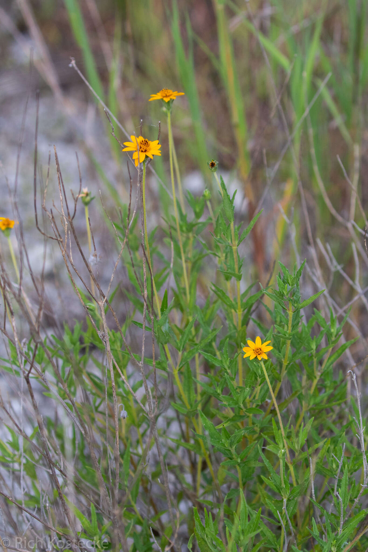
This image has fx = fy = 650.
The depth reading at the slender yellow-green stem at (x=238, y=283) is 492 mm.
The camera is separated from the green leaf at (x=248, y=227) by 461 mm.
